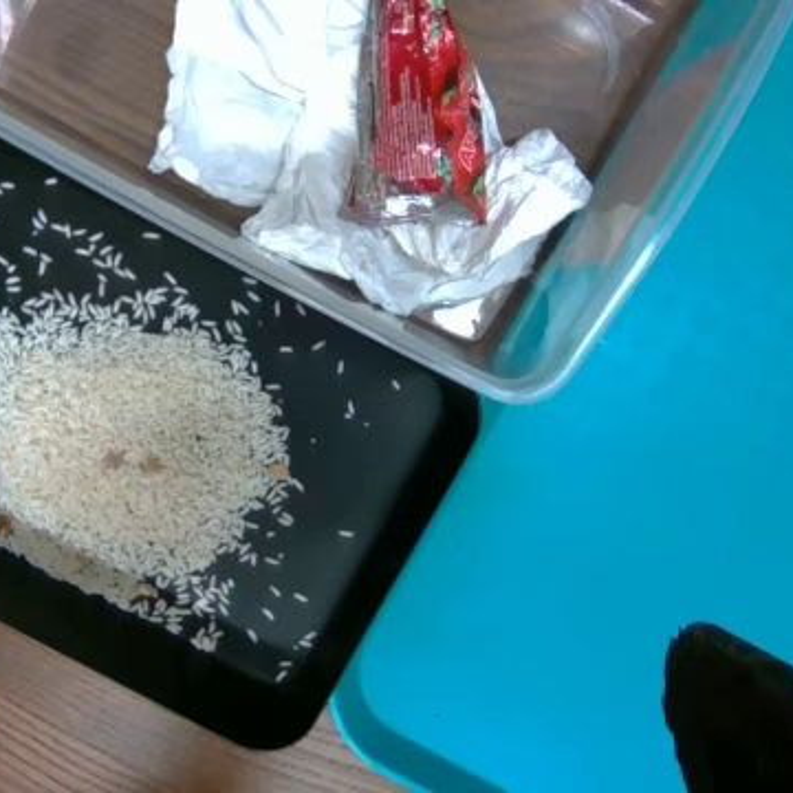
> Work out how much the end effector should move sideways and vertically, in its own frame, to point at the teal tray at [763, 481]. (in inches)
Aligning the claw with the teal tray at [763, 481] in gripper coordinates takes 7.7 in to the right and 4.0 in down.
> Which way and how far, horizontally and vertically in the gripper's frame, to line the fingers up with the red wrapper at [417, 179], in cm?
Shift 3.3 cm to the right and 2.9 cm up.
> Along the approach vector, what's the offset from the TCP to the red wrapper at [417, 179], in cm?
20.1 cm.
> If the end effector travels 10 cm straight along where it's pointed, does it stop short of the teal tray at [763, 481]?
yes
